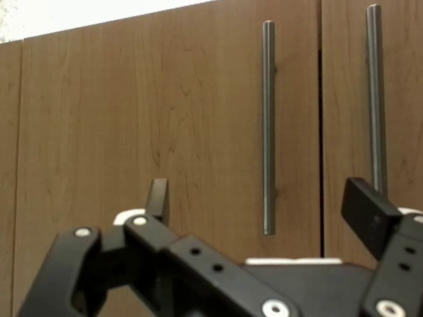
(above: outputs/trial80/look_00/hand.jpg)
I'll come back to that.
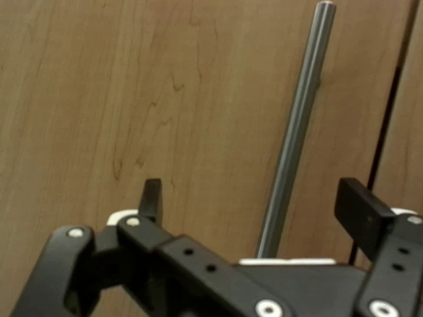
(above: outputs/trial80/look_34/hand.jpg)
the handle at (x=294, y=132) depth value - 197 millimetres.
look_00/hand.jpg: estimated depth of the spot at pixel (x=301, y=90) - 321 millimetres.
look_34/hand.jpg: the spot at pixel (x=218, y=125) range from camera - 227 millimetres.
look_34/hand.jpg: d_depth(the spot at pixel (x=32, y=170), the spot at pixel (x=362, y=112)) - 91 millimetres.
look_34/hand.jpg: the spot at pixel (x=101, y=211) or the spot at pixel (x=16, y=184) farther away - The spot at pixel (x=16, y=184).
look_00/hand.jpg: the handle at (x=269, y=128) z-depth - 315 millimetres.
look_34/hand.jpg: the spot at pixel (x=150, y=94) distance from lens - 250 millimetres.
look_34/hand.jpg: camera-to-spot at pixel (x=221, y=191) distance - 221 millimetres.
